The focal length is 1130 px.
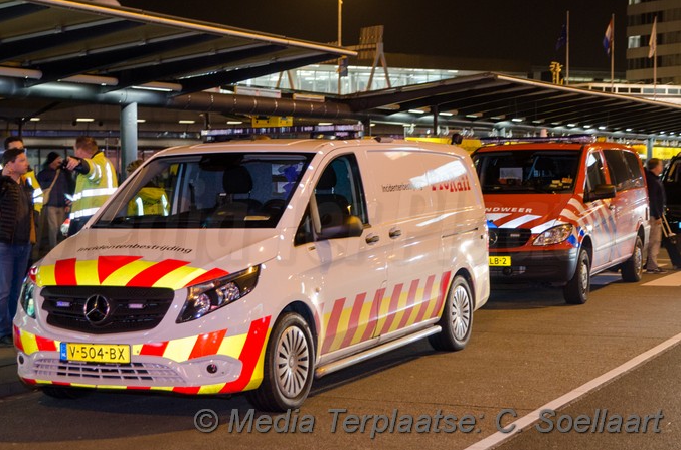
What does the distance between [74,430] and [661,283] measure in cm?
1155

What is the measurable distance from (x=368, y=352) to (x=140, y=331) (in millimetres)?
2185

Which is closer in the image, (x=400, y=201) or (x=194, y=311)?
(x=194, y=311)

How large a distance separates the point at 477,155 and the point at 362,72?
4411cm

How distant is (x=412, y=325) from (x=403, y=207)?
1.02m

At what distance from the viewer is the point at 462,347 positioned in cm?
1056

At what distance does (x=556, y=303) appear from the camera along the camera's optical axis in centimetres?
1441

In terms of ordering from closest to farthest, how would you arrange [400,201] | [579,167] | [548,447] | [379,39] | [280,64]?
[548,447] < [400,201] < [579,167] < [280,64] < [379,39]

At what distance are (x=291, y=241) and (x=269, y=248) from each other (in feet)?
0.83

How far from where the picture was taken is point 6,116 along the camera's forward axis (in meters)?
34.5

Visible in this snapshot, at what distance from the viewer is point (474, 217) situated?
11.1 meters

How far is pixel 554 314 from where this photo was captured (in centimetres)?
1325

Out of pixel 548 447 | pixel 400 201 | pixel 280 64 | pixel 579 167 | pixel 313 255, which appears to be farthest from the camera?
pixel 280 64

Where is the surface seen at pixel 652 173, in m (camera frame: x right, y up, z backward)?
(5.14, 0.85, -18.67)

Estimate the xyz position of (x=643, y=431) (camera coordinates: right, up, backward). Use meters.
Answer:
(1.89, -1.29, -7.08)

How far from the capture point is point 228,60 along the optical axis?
20233mm

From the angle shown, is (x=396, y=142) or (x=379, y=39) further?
(x=379, y=39)

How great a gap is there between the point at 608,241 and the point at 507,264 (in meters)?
1.98

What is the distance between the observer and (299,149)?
8.68 meters

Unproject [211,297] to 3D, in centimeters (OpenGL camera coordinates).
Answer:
(-83, -47, -730)

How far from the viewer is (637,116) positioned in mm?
40067

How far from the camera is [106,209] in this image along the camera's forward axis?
8905 millimetres

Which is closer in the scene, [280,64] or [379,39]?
[280,64]
